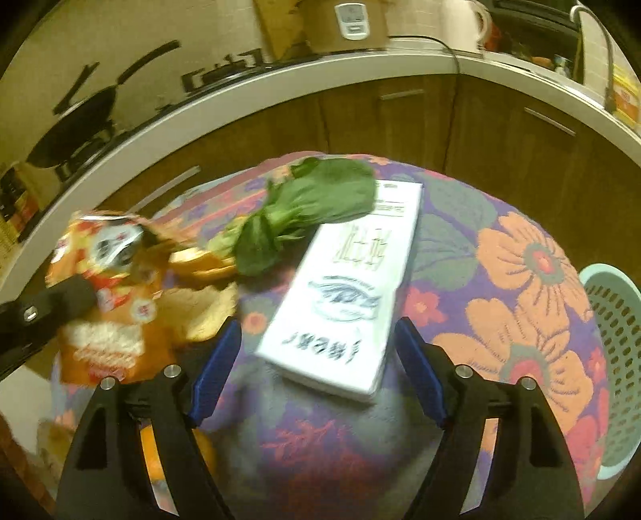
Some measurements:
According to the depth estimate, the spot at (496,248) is 14.9 centimetres from the camera.
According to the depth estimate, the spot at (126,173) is 25.3 centimetres from the camera.
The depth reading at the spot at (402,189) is 14.6 centimetres.
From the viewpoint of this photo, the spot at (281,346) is 10.5 centimetres away.
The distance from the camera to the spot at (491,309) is 12.5 centimetres.
